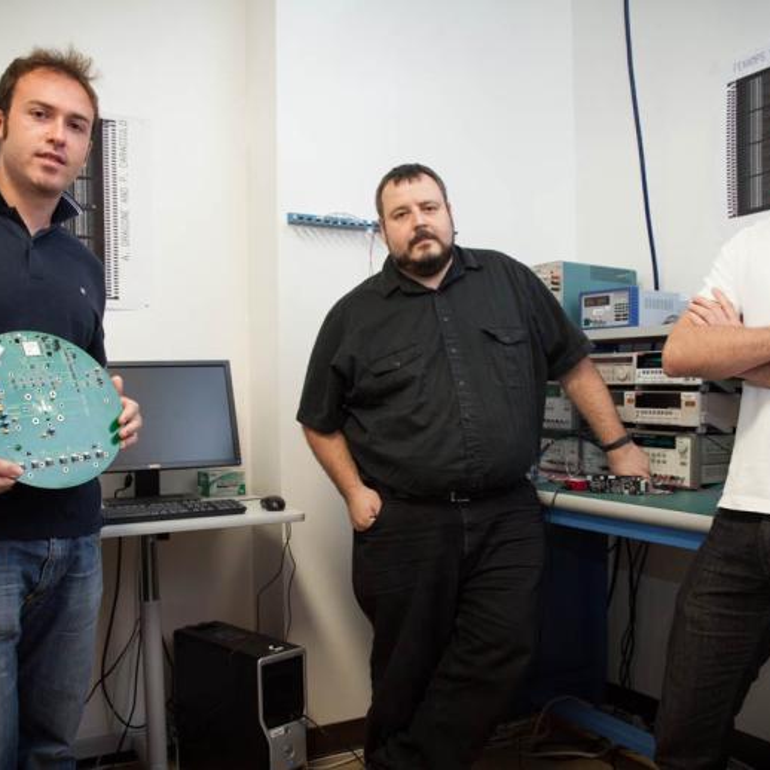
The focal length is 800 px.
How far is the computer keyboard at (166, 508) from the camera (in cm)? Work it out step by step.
Edges: (103, 514), (243, 502)
Real span: about 38.9 cm
Span in pixels = sqrt((243 - 103)^2 + (514 - 502)^2) = 141 px
Depth = focal length * real span / span in pixels = 800 * 38.9 / 141 = 220.7 cm
